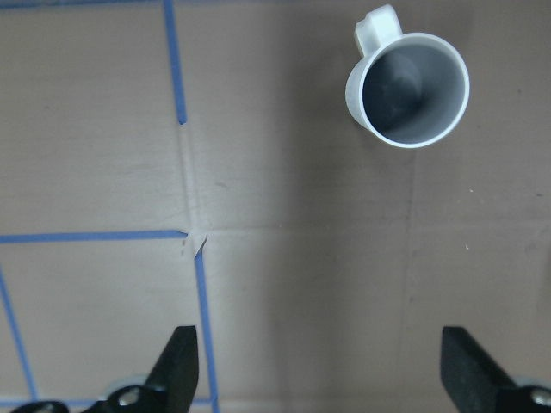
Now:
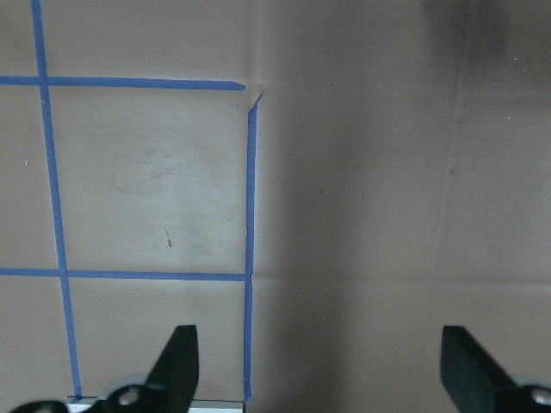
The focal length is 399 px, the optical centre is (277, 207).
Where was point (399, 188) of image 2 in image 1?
[357, 317]
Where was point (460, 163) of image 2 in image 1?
[418, 292]
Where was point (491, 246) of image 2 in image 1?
hidden
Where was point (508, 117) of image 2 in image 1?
[467, 246]
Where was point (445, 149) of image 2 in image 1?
[401, 280]
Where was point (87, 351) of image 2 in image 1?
out of view
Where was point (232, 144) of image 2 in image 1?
[182, 286]
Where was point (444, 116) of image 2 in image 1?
[398, 250]
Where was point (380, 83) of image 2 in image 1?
[327, 223]
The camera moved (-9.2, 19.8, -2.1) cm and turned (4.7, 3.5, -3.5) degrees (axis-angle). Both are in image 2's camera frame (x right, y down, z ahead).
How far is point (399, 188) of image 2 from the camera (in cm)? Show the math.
Same point in image 1: (357, 317)
Lens distortion: small
Corrected for the turn = (357, 317) rotated by (-4.7, -3.5, 3.5) degrees = (326, 356)
Disparity in y = 356 - 188 = 168 px
Pixels from centre = 356 - 207 = 149 px
Depth = (focal length · move down - pixels from centre · move ahead) / disparity = (399 · 19.8 - 149 · (-2.1)) / 168 = (7900.2 - (-312.9)) / 168 = 8213.1 / 168 = 48.9 cm
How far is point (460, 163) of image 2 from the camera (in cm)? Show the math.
Same point in image 1: (418, 292)
Lens distortion: small
Corrected for the turn = (418, 292) rotated by (-4.7, -3.5, 3.5) degrees = (387, 333)
Disparity in y = 333 - 163 = 170 px
Pixels from centre = 333 - 207 = 126 px
Depth = (focal length · move down - pixels from centre · move ahead) / disparity = (399 · 19.8 - 126 · (-2.1)) / 170 = (7900.2 - (-264.6)) / 170 = 8164.8 / 170 = 48.0 cm
